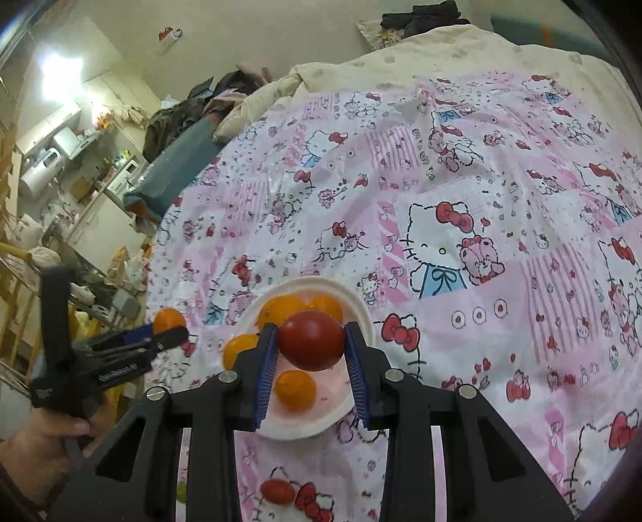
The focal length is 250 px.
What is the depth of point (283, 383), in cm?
23.1
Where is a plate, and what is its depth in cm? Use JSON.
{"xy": [333, 401], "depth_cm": 22.4}
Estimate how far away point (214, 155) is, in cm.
70.2
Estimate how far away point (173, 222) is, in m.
0.484
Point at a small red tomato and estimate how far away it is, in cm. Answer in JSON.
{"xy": [311, 339], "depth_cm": 10.6}
